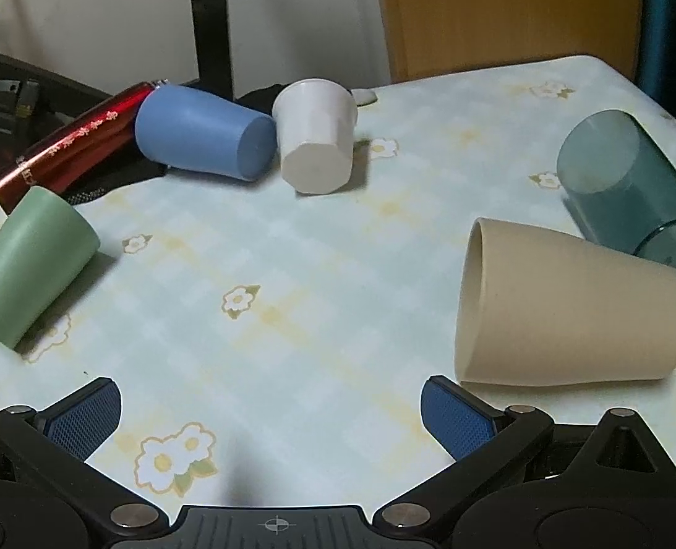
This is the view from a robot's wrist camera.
Can you see a beige cup? Return JSON. Answer: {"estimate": true}
Point to a blue cup, then give the depth in cm. Return JSON. Answer: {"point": [202, 139], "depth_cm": 32.4}
Distance of the flowered tablecloth at column 293, row 261 from the lens, in cm? Return JSON. Answer: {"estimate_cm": 28.4}
Can you tell how far the white cup is from the camera, in cm? Return JSON. Answer: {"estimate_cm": 29.1}
Kindly provide the distance between pixel column 537, row 378 and pixel column 581, row 208. [cm] Return JSON. Answer: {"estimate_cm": 11.7}
